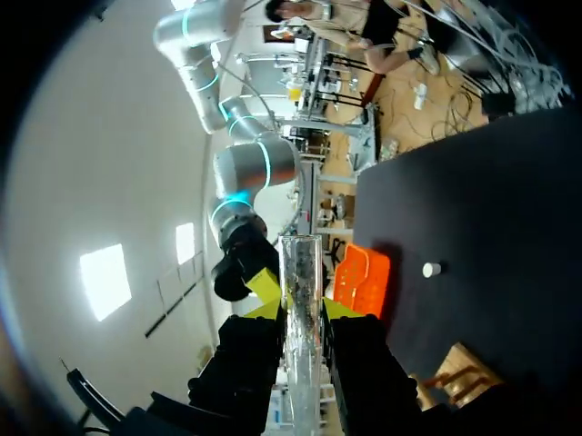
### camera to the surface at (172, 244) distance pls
2.407 metres

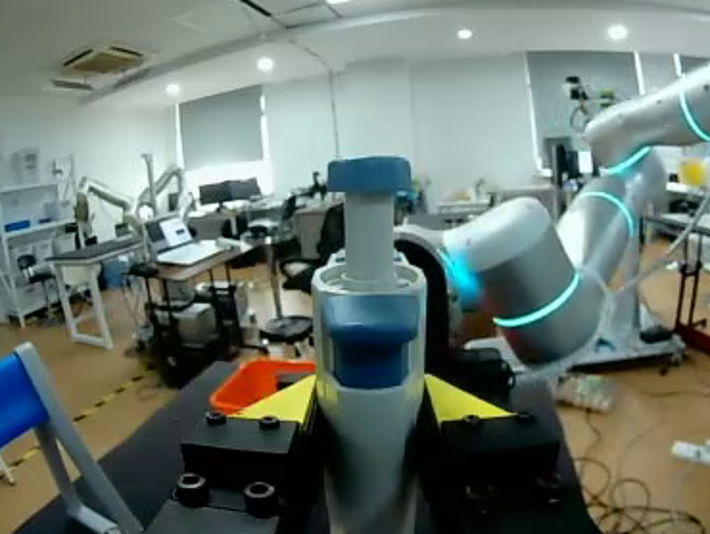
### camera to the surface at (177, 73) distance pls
4.018 metres

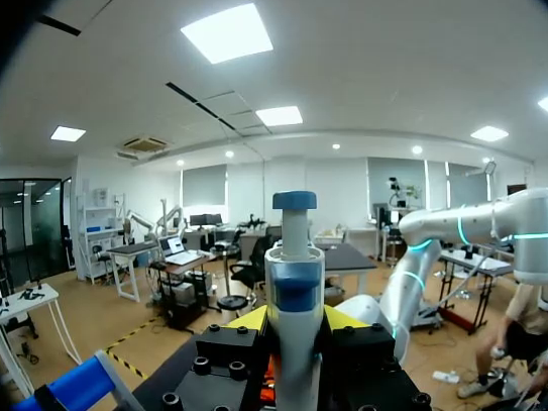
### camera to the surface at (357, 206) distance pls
4.950 metres

